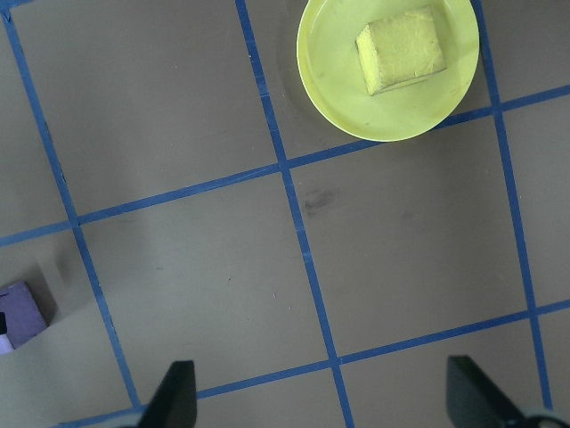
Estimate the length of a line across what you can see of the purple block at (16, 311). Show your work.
Actual size ≈ 6.1 cm
Edges: (5, 288), (30, 338)
Size in pixels = √((30 - 5)² + (338 - 288)²) = 56 px
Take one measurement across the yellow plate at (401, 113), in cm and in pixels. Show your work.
Actual size ≈ 17.8 cm
Edges: (299, 70), (474, 70)
Size in pixels = 474 - 299 = 175 px
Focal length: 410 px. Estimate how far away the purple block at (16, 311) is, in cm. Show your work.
Depth = focal length · actual size / size in pixels = 410 · 6.1 / 56 = 44.7 cm
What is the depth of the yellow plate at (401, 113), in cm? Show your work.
Depth = focal length · actual size / size in pixels = 410 · 17.8 / 175 = 41.7 cm
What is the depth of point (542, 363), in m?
0.49
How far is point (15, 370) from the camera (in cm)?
48.9
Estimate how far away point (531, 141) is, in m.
0.45
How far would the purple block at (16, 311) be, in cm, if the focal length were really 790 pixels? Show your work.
Depth = focal length · actual size / size in pixels = 790 · 6.1 / 56 = 86.1 cm
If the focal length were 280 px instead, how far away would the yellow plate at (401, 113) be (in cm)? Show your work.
Depth = focal length · actual size / size in pixels = 280 · 17.8 / 175 = 28.5 cm
